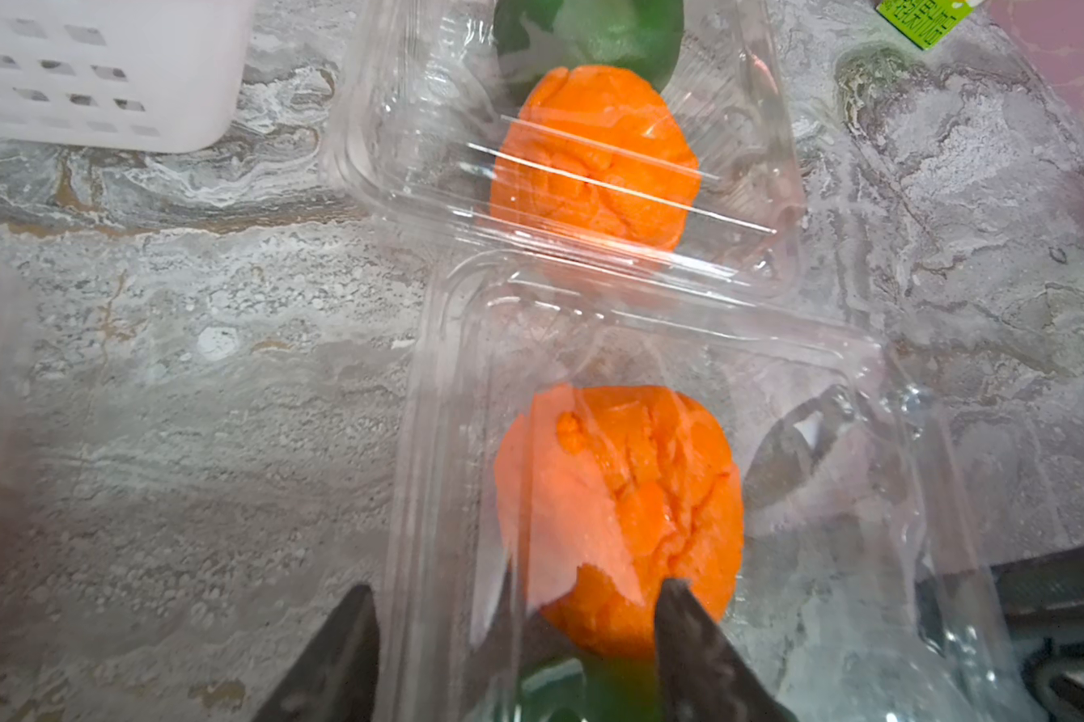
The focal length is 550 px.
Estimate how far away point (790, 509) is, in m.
0.192
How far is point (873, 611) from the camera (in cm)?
18.5
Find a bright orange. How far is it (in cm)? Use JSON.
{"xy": [597, 163], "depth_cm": 17.8}
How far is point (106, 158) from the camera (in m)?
0.171
